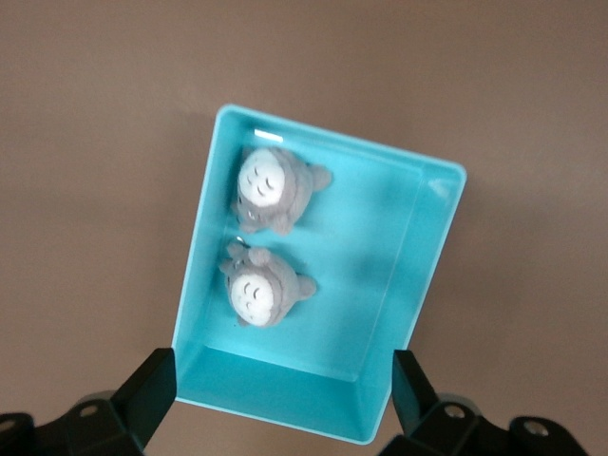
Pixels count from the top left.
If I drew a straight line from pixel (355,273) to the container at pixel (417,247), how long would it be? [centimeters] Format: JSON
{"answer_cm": 9.2}
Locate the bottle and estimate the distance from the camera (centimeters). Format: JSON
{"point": null, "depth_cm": null}
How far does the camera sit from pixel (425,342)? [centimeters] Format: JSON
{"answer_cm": 49.1}
